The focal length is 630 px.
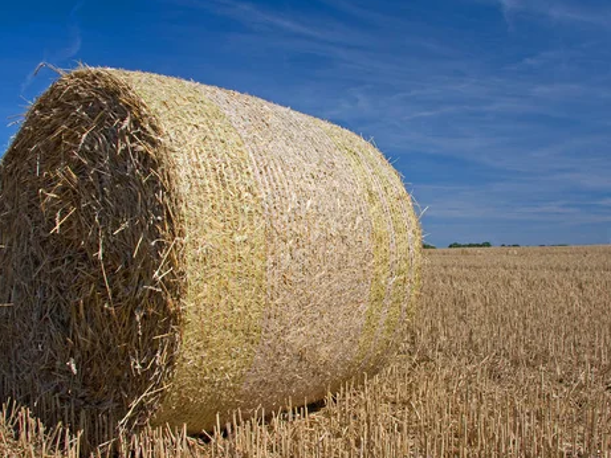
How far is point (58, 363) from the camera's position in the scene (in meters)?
4.06

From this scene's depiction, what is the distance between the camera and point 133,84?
12.3 feet

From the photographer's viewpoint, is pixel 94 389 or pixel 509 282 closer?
pixel 94 389

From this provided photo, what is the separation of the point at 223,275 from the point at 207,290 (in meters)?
0.13

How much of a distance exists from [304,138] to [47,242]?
1862mm

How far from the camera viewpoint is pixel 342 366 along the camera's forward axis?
4469mm

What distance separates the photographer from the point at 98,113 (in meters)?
3.93

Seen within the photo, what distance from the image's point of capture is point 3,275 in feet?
14.9

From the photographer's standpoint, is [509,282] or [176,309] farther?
[509,282]

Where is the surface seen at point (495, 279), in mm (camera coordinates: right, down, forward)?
(3721, 1002, 12274)

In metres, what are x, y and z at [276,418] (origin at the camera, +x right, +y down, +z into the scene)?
(-0.19, 1.21, 4.01)

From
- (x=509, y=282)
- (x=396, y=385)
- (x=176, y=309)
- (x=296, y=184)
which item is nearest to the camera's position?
(x=176, y=309)

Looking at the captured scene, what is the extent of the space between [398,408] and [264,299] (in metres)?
1.64

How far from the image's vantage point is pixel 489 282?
38.6 ft

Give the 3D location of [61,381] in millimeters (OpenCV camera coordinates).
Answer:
(-1562, 981, 4068)

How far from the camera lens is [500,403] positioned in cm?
437

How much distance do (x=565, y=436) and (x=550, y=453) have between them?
679 millimetres

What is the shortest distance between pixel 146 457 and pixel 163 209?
1337 mm

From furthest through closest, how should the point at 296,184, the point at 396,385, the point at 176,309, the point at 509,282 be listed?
the point at 509,282 → the point at 396,385 → the point at 296,184 → the point at 176,309

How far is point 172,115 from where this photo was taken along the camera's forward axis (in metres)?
3.63

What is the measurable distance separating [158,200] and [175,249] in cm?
29

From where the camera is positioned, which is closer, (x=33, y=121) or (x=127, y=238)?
(x=127, y=238)

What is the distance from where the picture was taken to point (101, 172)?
3816 millimetres
